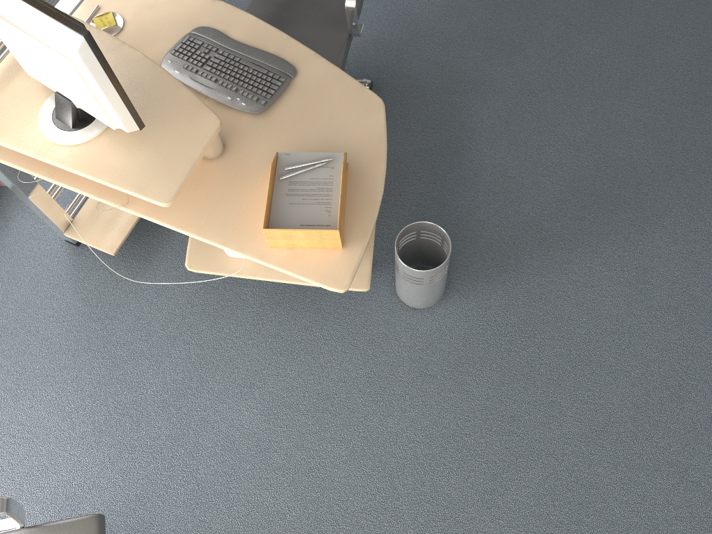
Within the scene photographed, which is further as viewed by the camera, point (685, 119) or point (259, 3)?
point (685, 119)

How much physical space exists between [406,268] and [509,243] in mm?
632

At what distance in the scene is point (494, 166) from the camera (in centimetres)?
283

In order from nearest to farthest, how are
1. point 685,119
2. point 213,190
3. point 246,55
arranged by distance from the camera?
1. point 213,190
2. point 246,55
3. point 685,119

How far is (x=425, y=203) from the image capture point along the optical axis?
9.09ft

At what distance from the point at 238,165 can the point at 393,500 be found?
51.7 inches

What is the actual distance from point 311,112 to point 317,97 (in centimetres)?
7

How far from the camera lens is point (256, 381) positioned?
2471 millimetres

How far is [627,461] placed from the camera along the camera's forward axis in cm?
225

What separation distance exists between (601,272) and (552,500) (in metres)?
0.95

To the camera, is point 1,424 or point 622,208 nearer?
point 1,424

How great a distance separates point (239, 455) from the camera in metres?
2.35

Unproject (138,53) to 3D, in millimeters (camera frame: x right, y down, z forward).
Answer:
(-727, -713, 2063)

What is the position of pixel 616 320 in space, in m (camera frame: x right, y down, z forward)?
(1.05, 0.22, 2.48)

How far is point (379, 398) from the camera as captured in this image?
2409 millimetres

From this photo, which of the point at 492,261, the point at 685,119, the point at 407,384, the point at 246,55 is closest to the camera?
the point at 246,55

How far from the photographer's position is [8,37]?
1.78m

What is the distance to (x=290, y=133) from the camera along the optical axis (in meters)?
2.08

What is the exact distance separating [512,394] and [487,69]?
1637mm

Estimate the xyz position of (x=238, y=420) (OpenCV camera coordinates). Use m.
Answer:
(-0.46, 0.60, 2.41)

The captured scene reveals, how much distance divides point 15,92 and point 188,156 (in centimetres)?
67

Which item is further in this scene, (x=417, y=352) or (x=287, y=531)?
(x=417, y=352)

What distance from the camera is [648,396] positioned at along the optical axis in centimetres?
234
